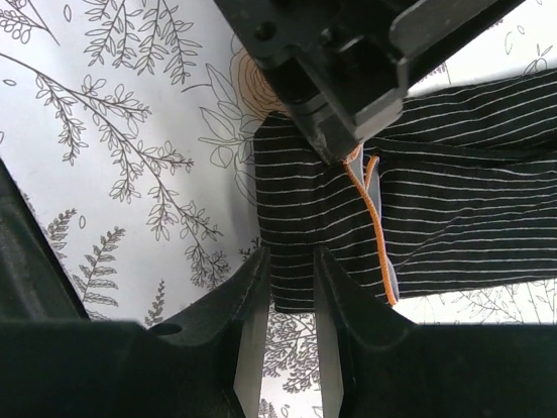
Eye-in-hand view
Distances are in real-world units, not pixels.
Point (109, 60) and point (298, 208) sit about 93 millimetres from each other.
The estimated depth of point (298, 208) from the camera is 146 millimetres.
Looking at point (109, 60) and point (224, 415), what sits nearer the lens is point (224, 415).
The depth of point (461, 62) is 175 millimetres.
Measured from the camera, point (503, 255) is 175 millimetres away.
